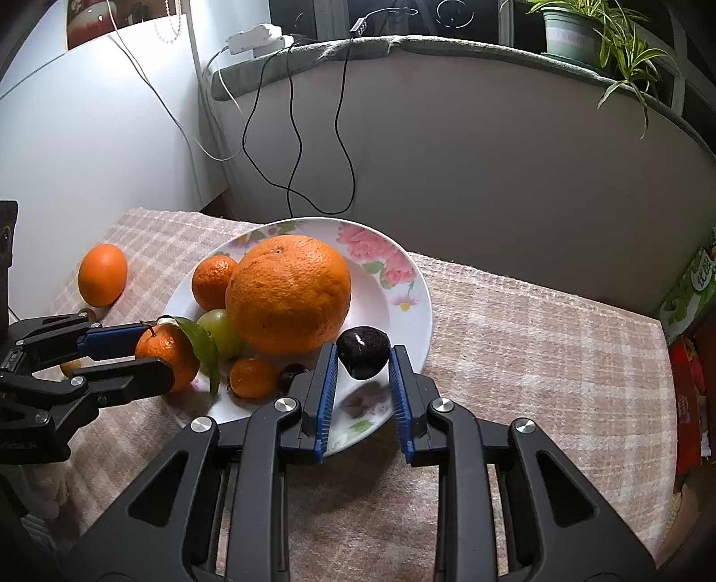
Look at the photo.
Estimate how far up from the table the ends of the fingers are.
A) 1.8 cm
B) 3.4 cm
B
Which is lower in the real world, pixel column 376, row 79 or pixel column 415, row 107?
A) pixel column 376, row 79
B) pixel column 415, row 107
B
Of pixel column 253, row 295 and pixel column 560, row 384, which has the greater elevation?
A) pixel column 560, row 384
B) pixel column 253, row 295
B
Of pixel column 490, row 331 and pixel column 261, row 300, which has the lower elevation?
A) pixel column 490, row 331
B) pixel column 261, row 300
A
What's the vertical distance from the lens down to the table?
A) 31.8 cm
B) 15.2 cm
B
